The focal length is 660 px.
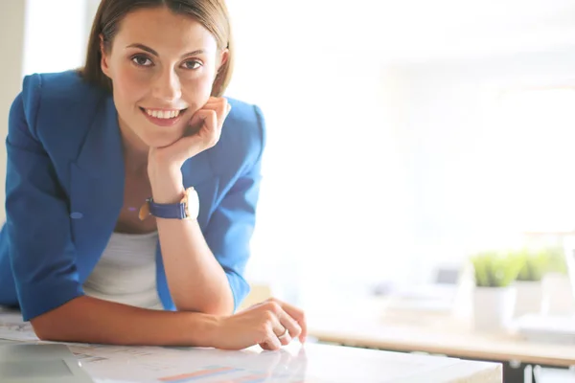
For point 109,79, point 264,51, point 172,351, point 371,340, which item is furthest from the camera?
point 264,51

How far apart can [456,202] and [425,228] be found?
487mm

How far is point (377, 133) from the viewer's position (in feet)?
25.0

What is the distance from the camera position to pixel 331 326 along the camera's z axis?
2361 millimetres

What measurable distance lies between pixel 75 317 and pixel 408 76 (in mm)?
7053

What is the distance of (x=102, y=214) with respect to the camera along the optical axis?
3.90ft

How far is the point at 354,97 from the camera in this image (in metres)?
7.21

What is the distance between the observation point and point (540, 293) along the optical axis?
8.41 feet

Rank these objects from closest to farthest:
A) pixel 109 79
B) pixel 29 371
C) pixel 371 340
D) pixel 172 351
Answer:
pixel 29 371 → pixel 172 351 → pixel 109 79 → pixel 371 340

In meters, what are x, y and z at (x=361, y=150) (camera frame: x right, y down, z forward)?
(0.83, -0.45, 7.38)

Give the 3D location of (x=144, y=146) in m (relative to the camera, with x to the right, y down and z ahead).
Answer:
(-0.27, -0.09, 1.26)

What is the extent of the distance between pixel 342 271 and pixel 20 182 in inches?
235

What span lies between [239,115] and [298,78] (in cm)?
492

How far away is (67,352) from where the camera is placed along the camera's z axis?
0.94 meters

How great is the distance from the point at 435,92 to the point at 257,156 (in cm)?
661

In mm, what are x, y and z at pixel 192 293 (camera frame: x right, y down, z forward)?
(-172, 184, 1191)

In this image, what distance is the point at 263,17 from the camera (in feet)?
18.7

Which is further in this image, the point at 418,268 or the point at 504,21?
the point at 418,268

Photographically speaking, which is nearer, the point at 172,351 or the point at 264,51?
the point at 172,351

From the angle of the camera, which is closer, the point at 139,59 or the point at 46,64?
the point at 139,59

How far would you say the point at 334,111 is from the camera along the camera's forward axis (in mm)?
6832

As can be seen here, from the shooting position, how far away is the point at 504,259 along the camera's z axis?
2531 millimetres

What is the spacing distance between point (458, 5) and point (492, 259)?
389 cm
